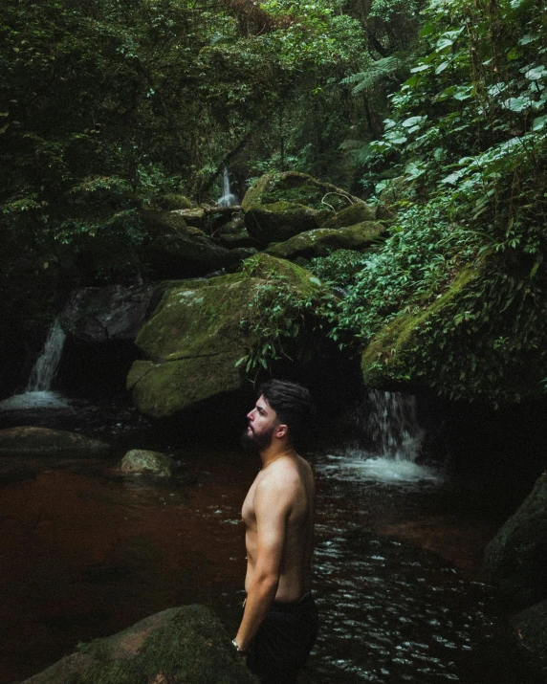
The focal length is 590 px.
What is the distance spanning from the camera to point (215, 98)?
10492 mm

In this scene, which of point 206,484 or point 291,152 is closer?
point 206,484

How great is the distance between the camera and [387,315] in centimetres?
725

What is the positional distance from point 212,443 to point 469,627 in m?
5.29

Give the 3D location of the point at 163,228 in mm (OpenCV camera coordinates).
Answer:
(-2214, -2281, 11875)

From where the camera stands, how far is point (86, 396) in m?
11.8

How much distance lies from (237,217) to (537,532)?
11.8 meters

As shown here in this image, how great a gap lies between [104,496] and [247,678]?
4786mm

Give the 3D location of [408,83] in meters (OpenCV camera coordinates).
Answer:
(1.48, -2.83, 6.49)

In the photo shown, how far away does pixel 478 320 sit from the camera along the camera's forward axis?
18.3 feet

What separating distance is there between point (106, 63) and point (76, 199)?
212cm

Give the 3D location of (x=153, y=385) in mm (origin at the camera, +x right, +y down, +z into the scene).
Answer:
(-1717, 616, 8477)

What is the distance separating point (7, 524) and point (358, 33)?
15264 mm

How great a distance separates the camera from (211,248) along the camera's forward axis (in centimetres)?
1220

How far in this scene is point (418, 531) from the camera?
19.1 ft

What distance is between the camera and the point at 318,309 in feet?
26.5

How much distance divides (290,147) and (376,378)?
16.9 metres

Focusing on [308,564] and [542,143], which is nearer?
[308,564]

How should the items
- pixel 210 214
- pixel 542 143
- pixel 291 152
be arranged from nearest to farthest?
pixel 542 143 → pixel 210 214 → pixel 291 152

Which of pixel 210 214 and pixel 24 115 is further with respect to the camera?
pixel 210 214

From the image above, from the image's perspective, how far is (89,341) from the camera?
11070 millimetres

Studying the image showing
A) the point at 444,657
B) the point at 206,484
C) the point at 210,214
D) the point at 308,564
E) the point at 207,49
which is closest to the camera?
the point at 308,564

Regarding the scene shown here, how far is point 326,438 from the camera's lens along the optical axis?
30.0 ft
